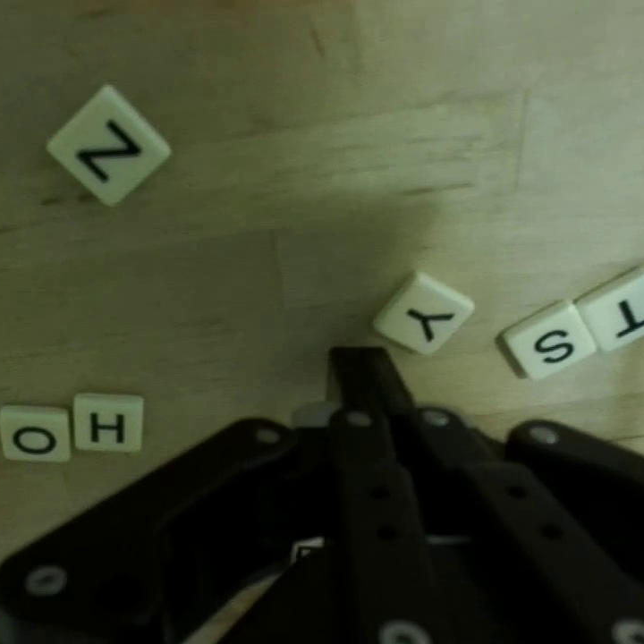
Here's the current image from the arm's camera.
<question>What depth does the camera see the tile @ 106,146 at?
A: 13.4 cm
B: 26.8 cm</question>
<answer>A</answer>
<question>Jaw opening for the tile @ 106,146, in cm?</question>
<answer>1.8 cm</answer>
